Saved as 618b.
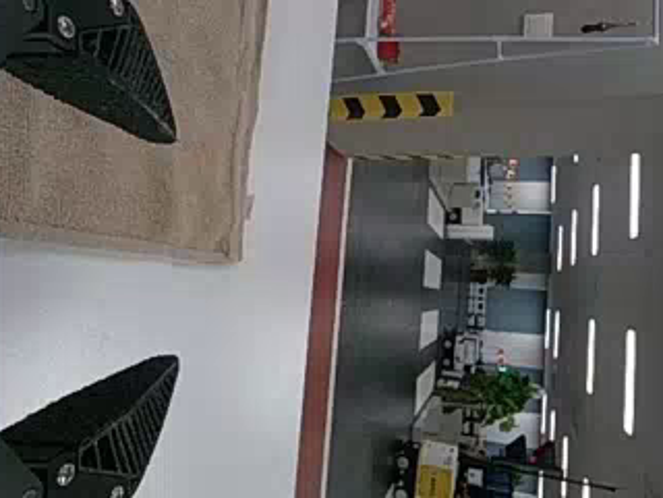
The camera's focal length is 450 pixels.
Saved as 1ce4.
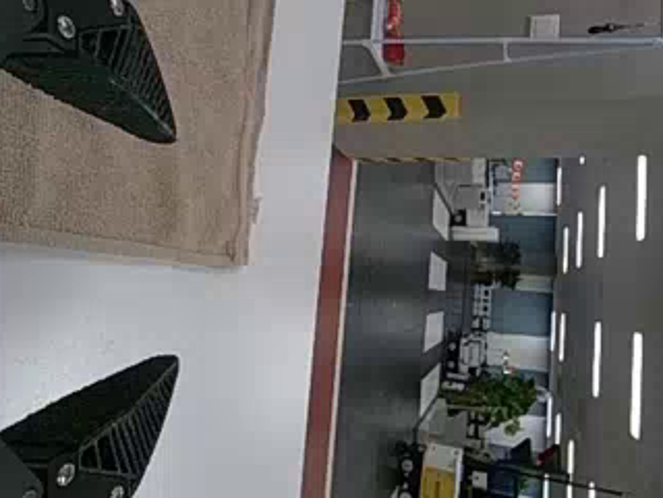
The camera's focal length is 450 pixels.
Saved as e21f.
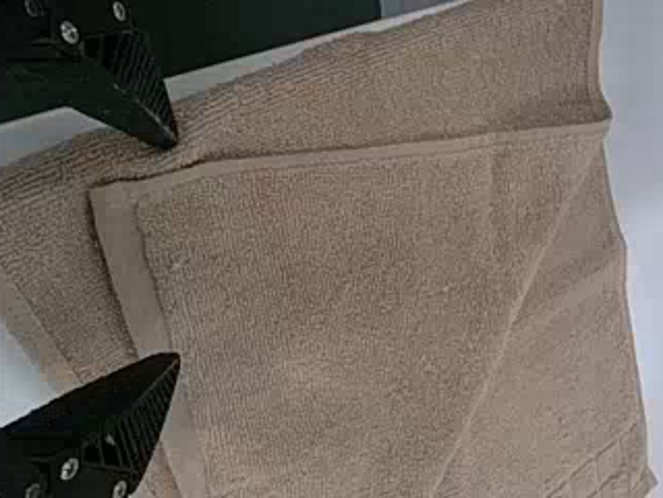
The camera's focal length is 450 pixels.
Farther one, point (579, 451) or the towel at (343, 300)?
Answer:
point (579, 451)
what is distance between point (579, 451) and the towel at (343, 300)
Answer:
0.8 ft
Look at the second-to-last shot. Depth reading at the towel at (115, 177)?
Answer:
0.9 ft
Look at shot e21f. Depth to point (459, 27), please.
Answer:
0.8 ft
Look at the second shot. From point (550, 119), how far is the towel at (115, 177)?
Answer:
7.3 ft
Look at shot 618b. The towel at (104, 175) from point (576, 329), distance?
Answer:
33.9 ft
